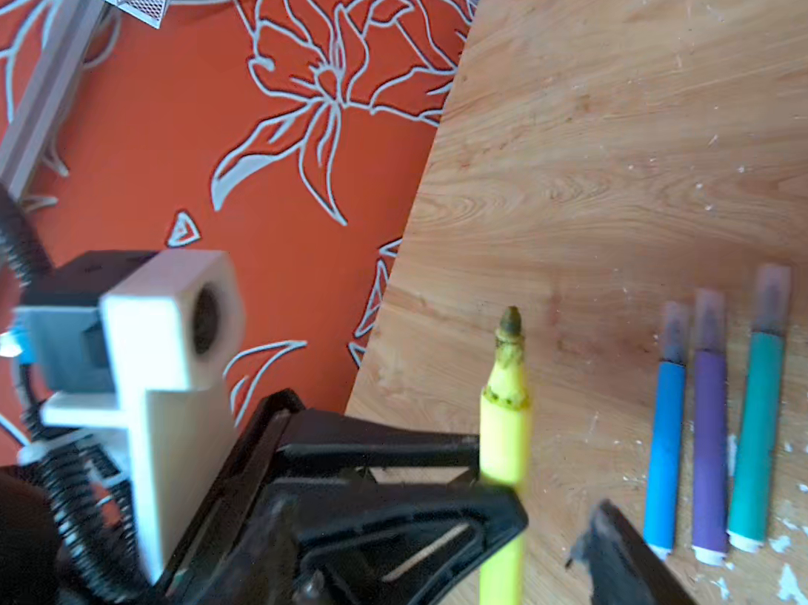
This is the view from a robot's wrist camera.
1. Suppose a hand presses on the camera-view right side of the teal pen at (776, 278) and shoves it sideways; will the teal pen at (776, 278) go away from the gripper or toward the gripper?
Toward the gripper.
2. Keeping the yellow pen at (504, 426) visible while masking the blue pen at (662, 481), from which side of the image should a card slide in: right or left?
Right.
3. Moving at the same steady speed straight from the camera, which could the gripper reach last, the blue pen at (662, 481) or the yellow pen at (504, 426)?
The blue pen.
4. Is less or more of the blue pen at (662, 481) found on the photo's left half than on its right half?
Less.
5. Suppose the gripper picks items starting from the bottom of the frame and working up. Which of the purple pen at (712, 475) or the teal pen at (776, 278) does it pick second?
The teal pen.
6. To slide the teal pen at (776, 278) until it touches the yellow pen at (504, 426), which way, right or left, must the teal pen at (776, 278) be pushed as seen in the image?
Left.
